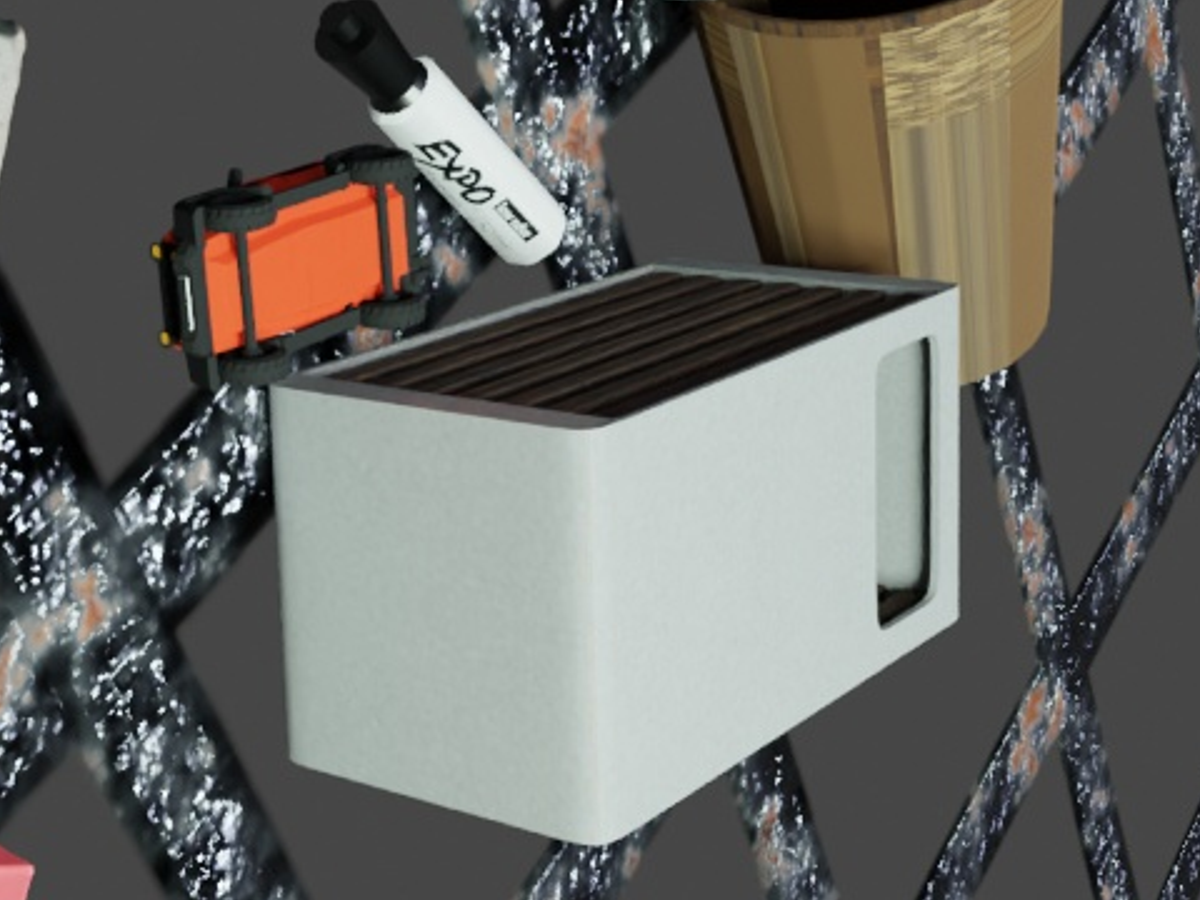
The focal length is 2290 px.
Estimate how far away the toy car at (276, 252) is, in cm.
63.2
